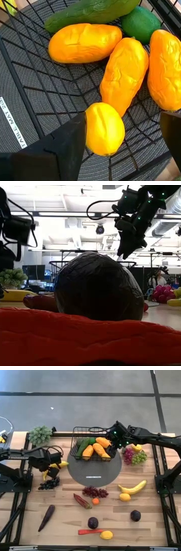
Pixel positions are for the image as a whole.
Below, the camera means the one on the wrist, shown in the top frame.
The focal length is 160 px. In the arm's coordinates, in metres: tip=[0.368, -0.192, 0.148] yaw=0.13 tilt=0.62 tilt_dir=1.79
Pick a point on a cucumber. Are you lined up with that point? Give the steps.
Cucumber: pixel (91, 11)
Where the gripper would land if lowered straight down: (122, 125)
Offset right in the picture: about -0.043 m
Offset up in the picture: about 0.164 m
Picture right, in the arm's axes = (cos(yaw), sin(yaw)) = (cos(0.13), sin(0.13)) = (0.992, 0.130)
Picture up, in the arm's axes = (-sin(yaw), cos(yaw)) = (-0.130, 0.992)
Move = offset right * picture right + offset up * picture up = -0.043 * (0.992, 0.130) + 0.164 * (-0.130, 0.992) = (-0.064, 0.157) m
New position = tip + move = (0.368, -0.192) + (-0.064, 0.157) = (0.304, -0.035) m
Distance to move = sqrt((-0.064)^2 + 0.157^2) = 0.170 m
Lined up (within 0.02 m)? 0.170 >= 0.02, so no
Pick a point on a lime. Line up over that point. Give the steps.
Lime: pixel (141, 22)
Where the gripper would land if lowered straight down: (122, 125)
Offset right in the picture: about 0.031 m
Offset up in the picture: about 0.149 m
Picture right, in the arm's axes = (cos(yaw), sin(yaw)) = (cos(0.13), sin(0.13)) = (0.992, 0.130)
Picture up, in the arm's axes = (-sin(yaw), cos(yaw)) = (-0.130, 0.992)
Move = offset right * picture right + offset up * picture up = 0.031 * (0.992, 0.130) + 0.149 * (-0.130, 0.992) = (0.011, 0.152) m
New position = tip + move = (0.368, -0.192) + (0.011, 0.152) = (0.379, -0.040) m
Distance to move = sqrt(0.011^2 + 0.152^2) = 0.152 m
Already lined up (within 0.02 m)? 0.152 >= 0.02, so no
